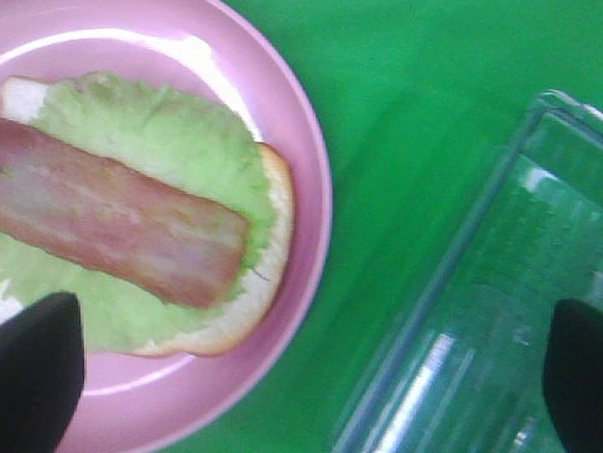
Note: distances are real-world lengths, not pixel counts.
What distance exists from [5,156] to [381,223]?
16.6 centimetres

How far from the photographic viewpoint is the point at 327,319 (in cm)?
29.6

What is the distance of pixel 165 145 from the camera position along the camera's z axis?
0.877 feet

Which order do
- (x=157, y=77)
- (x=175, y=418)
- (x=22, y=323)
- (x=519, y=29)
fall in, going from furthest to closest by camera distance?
(x=519, y=29) > (x=157, y=77) > (x=175, y=418) > (x=22, y=323)

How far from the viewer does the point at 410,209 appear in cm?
30.4

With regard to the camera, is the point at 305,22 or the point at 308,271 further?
the point at 305,22

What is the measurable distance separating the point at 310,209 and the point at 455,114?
0.318 ft

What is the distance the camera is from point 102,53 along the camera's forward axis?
0.281 m

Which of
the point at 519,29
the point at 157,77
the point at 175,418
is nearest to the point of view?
the point at 175,418

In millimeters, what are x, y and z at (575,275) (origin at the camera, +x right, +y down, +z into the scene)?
(140, 25, 317)

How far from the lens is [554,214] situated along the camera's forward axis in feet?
1.037

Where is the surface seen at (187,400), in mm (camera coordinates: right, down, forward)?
(-47, 72, 265)

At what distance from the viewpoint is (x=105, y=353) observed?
273mm

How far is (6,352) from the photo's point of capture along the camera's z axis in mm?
95

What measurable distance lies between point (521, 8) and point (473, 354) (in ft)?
0.592

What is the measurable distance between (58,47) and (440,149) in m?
0.186

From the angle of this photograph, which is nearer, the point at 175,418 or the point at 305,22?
the point at 175,418

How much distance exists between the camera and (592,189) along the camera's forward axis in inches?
12.59

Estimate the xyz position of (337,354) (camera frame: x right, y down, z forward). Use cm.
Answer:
(1.7, 6.0, 29.6)

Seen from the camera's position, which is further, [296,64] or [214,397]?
[296,64]

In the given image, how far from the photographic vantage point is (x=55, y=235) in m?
0.249

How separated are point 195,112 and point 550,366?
0.193 metres

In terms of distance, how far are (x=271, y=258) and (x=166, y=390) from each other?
0.071 meters
